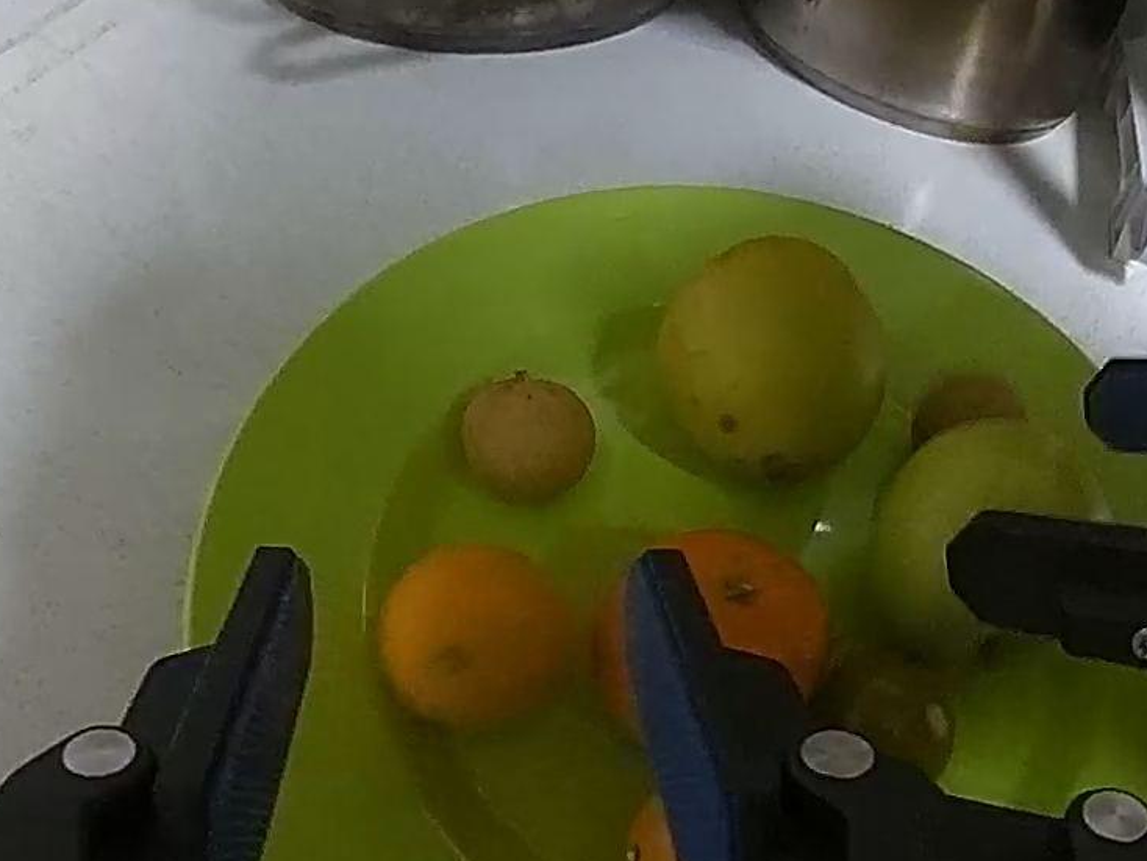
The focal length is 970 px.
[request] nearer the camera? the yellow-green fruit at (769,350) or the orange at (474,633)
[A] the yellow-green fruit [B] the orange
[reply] B
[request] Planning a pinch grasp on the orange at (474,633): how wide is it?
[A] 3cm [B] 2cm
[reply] A
